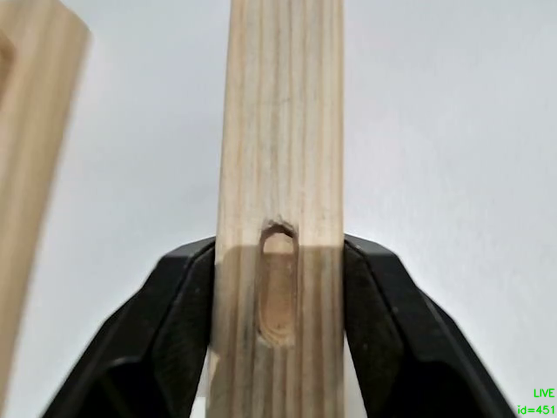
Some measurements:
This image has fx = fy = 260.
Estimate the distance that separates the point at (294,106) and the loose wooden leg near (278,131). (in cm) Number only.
1.1
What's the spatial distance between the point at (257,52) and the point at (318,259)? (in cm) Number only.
7.7
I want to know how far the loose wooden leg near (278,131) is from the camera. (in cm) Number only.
9.0
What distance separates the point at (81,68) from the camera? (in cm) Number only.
16.9
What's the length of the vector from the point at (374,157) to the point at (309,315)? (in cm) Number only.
8.3
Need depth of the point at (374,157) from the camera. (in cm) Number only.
12.4
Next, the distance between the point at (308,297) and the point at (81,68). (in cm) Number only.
20.5
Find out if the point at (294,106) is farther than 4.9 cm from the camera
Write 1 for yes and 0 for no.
1
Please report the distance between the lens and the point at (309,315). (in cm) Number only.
7.8
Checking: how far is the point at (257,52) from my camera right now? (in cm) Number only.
9.5
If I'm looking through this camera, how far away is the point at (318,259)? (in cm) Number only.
8.0
